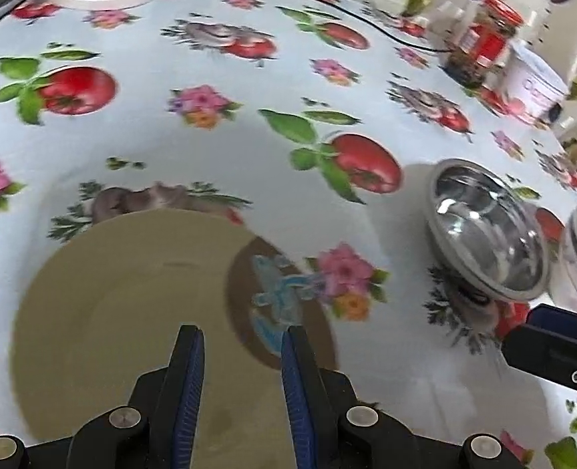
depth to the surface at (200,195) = 26.2 centimeters
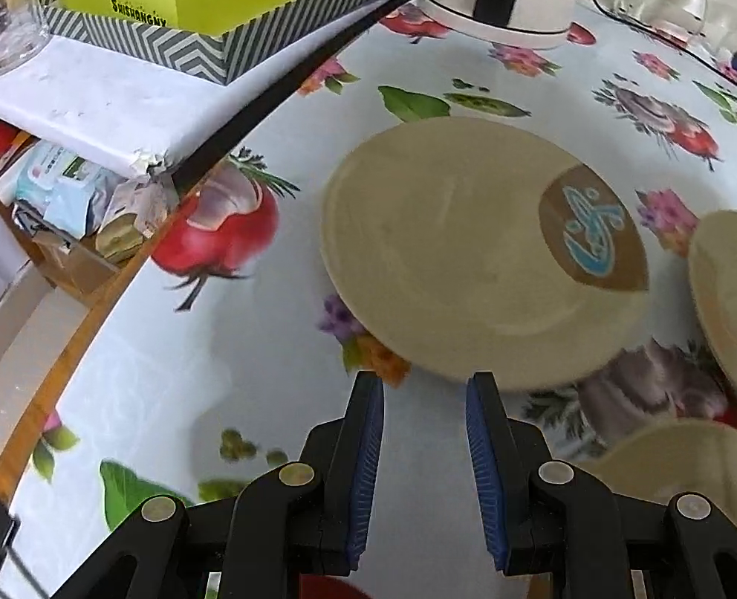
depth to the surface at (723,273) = 19.4 centimeters
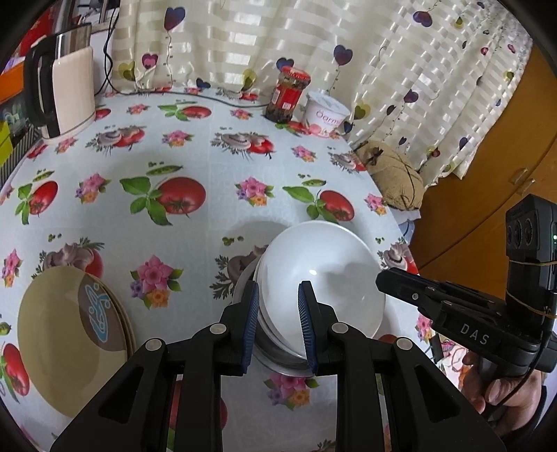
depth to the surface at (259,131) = 40.3 centimeters
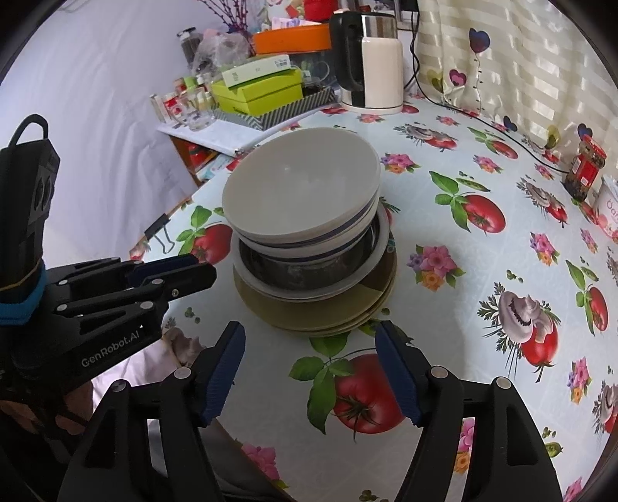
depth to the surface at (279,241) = 13.0 centimeters
